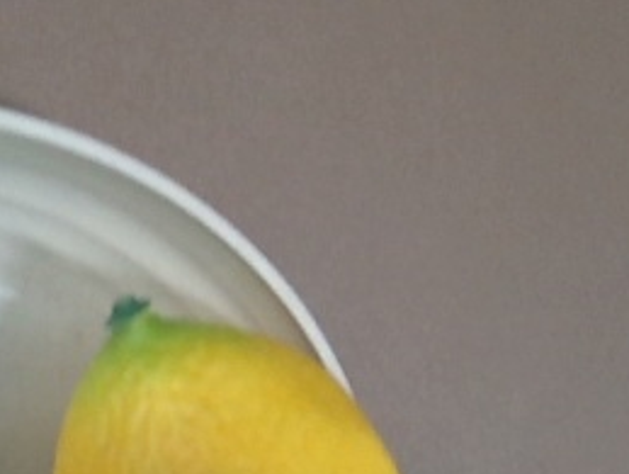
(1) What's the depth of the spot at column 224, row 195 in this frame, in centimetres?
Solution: 19.2 centimetres
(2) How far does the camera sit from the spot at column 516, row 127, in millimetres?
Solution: 227 millimetres
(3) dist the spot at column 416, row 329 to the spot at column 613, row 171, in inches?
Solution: 2.6 inches
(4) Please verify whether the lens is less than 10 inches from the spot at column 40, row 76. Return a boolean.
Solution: true
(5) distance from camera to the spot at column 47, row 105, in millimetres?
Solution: 172 millimetres
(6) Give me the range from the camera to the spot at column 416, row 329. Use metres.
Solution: 0.219 metres
